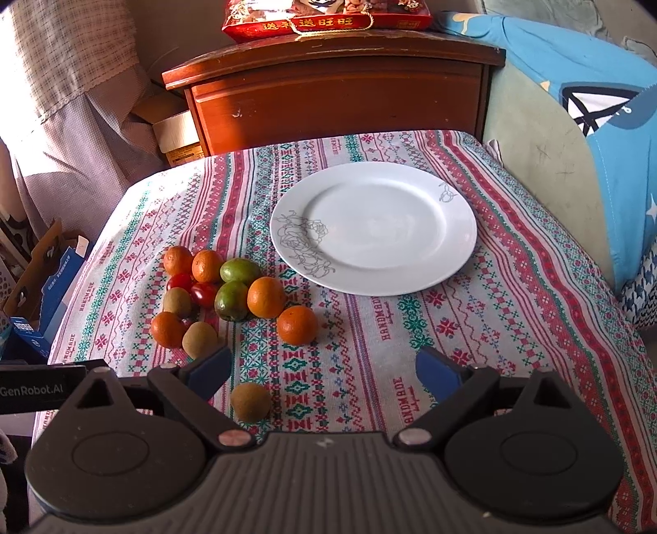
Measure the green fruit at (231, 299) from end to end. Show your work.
Actual size ~ 3.1 cm
Opposite edges: (231, 281), (231, 320)
Size in pixels = 320 - 281 = 39 px
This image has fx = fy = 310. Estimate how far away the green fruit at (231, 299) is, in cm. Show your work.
Distance = focal length * actual size / size in pixels = 310 * 3.1 / 39 = 24.6 cm
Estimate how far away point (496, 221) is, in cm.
28.9
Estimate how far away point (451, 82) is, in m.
0.356
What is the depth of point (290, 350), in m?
0.223
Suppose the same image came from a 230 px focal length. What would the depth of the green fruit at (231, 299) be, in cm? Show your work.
Distance = focal length * actual size / size in pixels = 230 * 3.1 / 39 = 18.3 cm
